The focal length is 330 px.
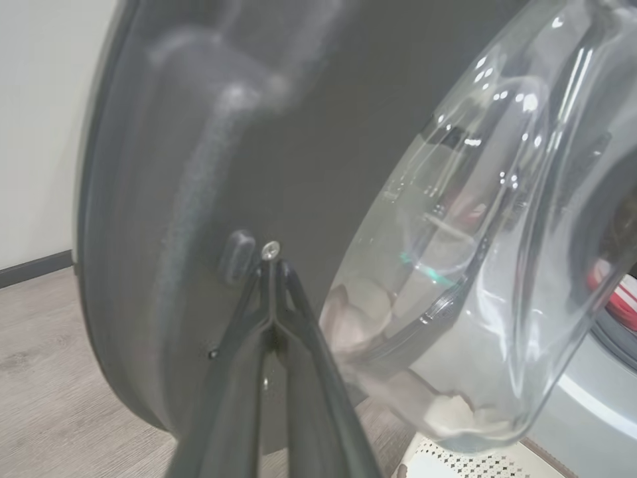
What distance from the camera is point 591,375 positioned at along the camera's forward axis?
0.471 meters

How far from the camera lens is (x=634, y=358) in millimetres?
437

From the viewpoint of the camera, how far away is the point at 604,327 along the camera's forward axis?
1.488ft

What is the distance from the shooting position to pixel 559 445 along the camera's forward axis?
0.511 metres

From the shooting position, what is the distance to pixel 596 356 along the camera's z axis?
0.463 meters

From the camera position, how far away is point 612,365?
454mm

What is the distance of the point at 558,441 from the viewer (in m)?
0.510

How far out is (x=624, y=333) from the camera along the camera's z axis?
1.482 ft
